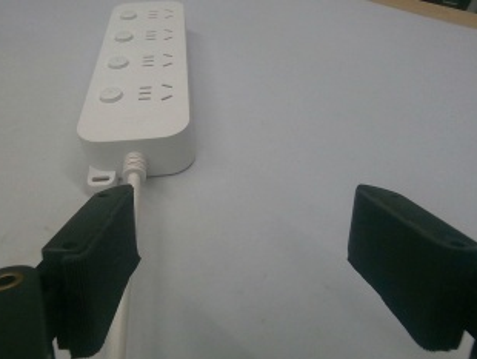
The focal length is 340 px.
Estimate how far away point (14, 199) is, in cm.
20.2
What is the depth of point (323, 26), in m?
0.353
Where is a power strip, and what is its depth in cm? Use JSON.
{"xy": [134, 119], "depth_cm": 19.9}
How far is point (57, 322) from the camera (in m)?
0.068
